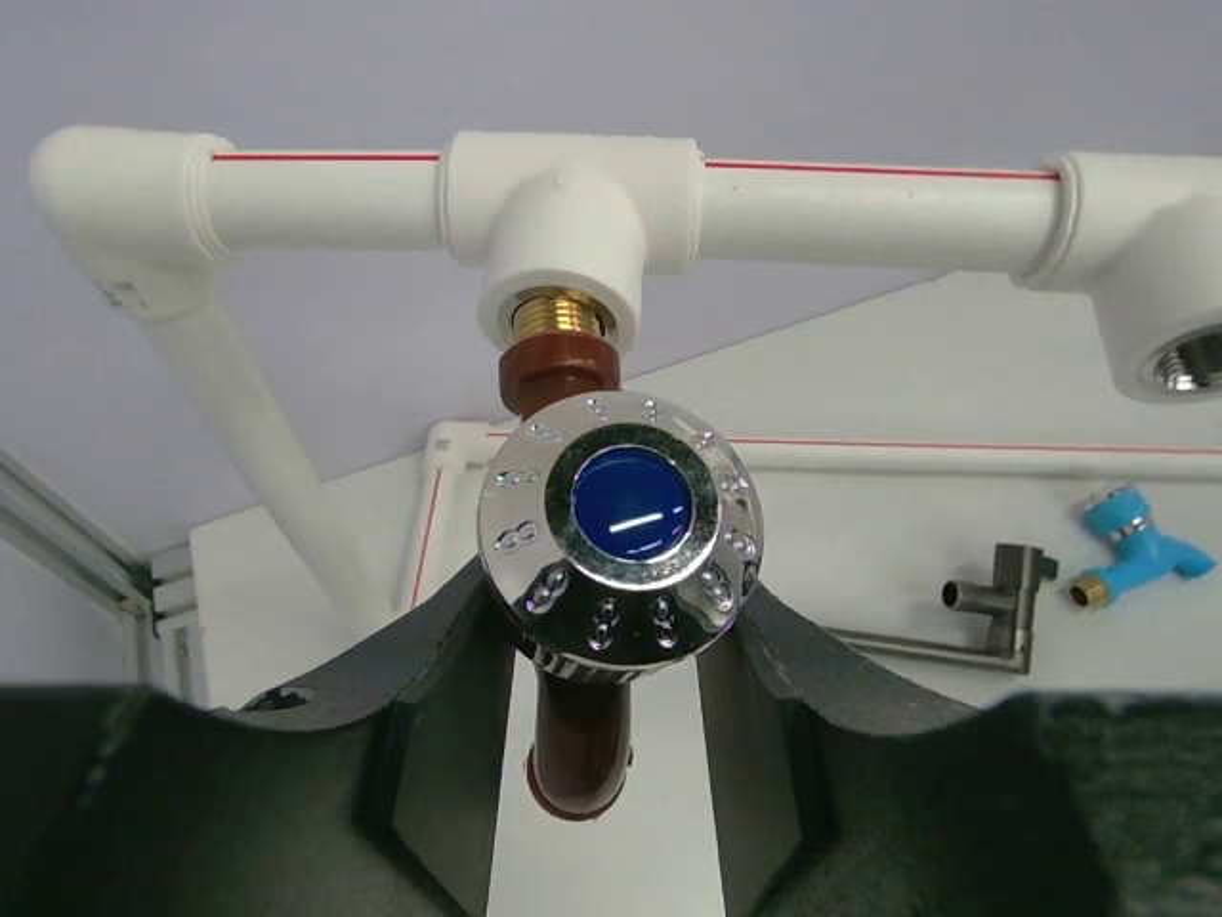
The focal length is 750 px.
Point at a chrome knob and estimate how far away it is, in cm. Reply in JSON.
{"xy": [621, 526], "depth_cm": 10.1}
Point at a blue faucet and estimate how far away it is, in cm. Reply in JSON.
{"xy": [1121, 520], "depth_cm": 54.7}
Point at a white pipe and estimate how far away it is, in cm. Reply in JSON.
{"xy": [201, 348], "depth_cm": 23.6}
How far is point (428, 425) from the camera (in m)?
0.603
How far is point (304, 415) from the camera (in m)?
0.540
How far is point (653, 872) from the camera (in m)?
0.450
